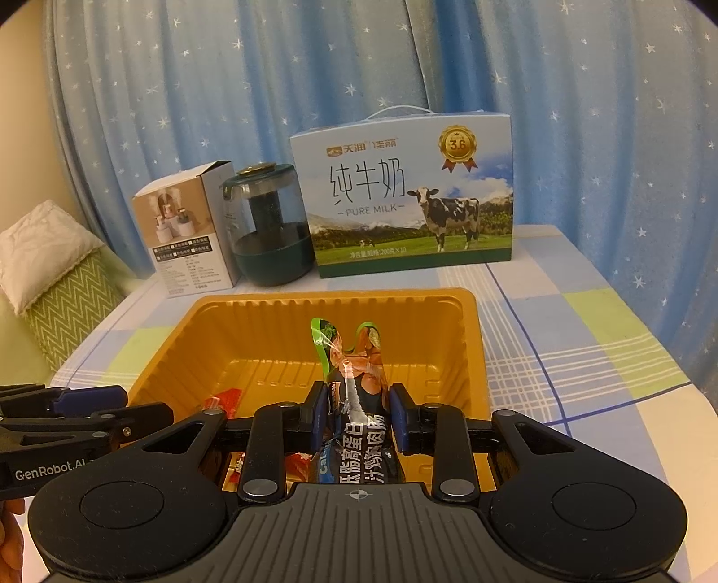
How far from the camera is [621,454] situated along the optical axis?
180 mm

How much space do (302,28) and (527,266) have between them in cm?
63.0

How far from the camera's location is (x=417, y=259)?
0.446m

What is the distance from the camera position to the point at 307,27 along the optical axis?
1.664 ft

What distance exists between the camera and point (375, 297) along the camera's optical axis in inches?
11.04

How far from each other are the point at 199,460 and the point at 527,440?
3.14 inches

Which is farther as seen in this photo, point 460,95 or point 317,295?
point 460,95

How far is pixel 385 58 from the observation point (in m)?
0.434

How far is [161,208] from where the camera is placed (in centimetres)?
42.2

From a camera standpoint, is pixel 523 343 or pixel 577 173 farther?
pixel 577 173

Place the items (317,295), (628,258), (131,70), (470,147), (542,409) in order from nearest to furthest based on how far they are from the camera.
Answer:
(542,409)
(317,295)
(470,147)
(628,258)
(131,70)

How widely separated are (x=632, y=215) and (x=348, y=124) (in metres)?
0.558

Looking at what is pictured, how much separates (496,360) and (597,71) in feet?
1.770

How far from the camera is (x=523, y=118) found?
45.9cm

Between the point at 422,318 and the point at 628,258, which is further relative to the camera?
the point at 628,258

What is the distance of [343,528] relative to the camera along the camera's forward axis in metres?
0.047

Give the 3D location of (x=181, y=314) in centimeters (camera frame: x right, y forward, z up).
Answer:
(-26.2, 45.4, -0.7)

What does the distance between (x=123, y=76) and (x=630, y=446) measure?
1431 mm

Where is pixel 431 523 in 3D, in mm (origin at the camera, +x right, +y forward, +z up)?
(13, 48, -36)

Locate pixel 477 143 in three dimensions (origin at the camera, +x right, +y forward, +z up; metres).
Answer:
(0.146, 0.354, 0.202)

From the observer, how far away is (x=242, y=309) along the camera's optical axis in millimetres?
313

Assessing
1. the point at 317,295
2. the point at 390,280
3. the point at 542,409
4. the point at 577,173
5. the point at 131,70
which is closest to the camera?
the point at 542,409

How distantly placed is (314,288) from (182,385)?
22.9 cm
